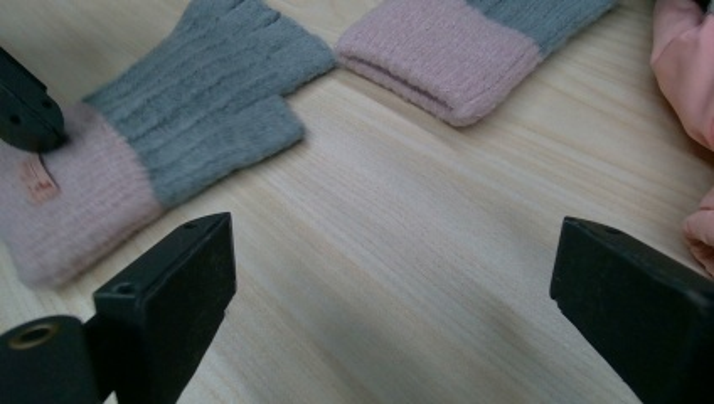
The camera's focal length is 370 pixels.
Input: At what distance from the camera does the pink cuff seen at (98, 184) appear? No need to be exact. Tell me briefly.
Output: 16 centimetres, roughly.
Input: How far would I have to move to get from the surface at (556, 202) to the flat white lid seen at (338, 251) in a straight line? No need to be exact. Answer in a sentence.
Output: I can't find the flat white lid in this picture.
